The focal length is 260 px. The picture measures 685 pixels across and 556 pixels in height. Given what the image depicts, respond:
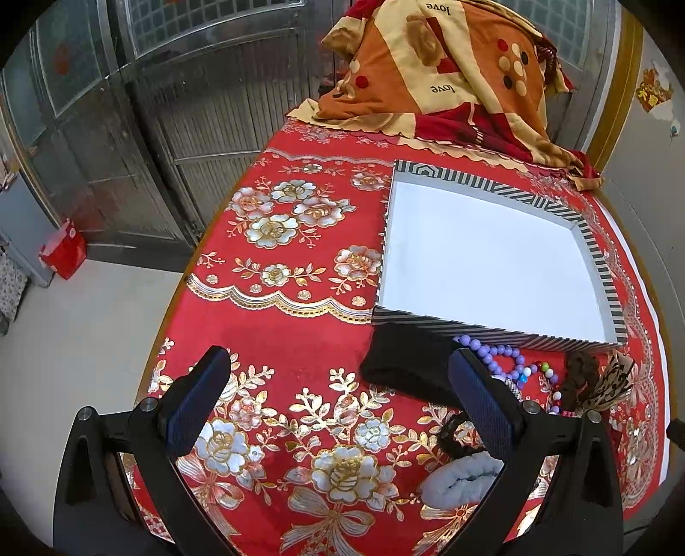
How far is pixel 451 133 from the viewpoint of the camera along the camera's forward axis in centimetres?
42.9

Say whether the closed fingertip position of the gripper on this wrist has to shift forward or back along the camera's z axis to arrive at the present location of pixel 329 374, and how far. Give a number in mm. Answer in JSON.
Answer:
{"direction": "forward", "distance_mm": 79}

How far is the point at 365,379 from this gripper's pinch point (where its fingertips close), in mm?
75

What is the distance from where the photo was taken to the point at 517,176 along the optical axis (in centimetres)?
39.1

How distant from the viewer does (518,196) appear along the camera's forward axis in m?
0.308

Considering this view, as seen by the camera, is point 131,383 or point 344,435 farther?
point 131,383

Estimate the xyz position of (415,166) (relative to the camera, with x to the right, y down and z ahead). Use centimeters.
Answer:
(10.4, -15.4, 32.4)

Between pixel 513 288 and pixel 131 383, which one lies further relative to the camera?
pixel 131 383

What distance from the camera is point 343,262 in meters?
0.275

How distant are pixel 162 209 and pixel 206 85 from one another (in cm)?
67.2

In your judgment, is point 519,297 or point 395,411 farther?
point 519,297

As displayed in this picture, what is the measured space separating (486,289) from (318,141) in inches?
14.72

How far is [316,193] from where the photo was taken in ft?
1.116

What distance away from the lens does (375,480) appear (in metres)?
0.159

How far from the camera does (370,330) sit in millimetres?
232

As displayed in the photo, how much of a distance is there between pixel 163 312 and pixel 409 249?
4.463 feet

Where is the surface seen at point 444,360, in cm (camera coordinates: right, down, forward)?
(8.2, 6.3, 18.8)

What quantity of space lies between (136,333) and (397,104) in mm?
1532

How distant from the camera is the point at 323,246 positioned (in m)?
0.288

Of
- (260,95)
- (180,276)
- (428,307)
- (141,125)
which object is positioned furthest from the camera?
(180,276)

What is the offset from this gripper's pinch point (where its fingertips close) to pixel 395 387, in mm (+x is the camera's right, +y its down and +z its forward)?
(44, 48, 58)

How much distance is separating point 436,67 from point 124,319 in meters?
1.774

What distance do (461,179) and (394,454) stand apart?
13.37 inches

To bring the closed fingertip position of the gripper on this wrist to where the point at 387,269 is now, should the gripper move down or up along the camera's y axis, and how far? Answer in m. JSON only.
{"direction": "up", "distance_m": 0.045}

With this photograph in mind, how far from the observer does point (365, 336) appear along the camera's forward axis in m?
0.229

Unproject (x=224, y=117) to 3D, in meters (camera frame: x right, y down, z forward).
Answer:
(-0.396, -0.562, 0.727)

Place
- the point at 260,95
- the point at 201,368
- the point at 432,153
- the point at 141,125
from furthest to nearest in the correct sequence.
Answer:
the point at 141,125 → the point at 260,95 → the point at 432,153 → the point at 201,368
